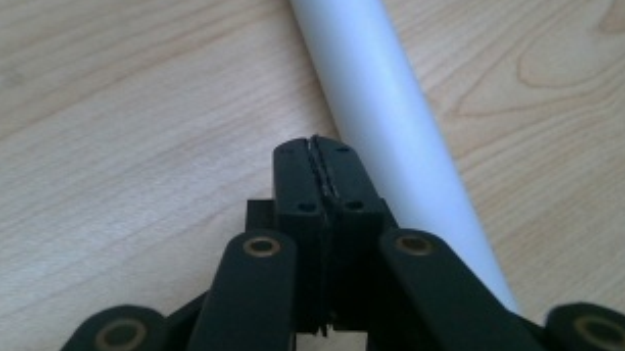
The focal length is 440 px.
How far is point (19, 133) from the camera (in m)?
0.120
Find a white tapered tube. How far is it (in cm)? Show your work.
Location: (385, 121)
Endpoints: (339, 132), (421, 95)
Size in pixels = √((421 − 339)² + (132 − 95)²) = 90 px
Real size ≈ 2.4 cm
Distance from the camera = focal length × real size ÷ size in pixels = 440 × 2.4 ÷ 90 = 11.7 cm
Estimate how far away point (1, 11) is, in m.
0.130
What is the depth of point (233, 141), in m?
0.127
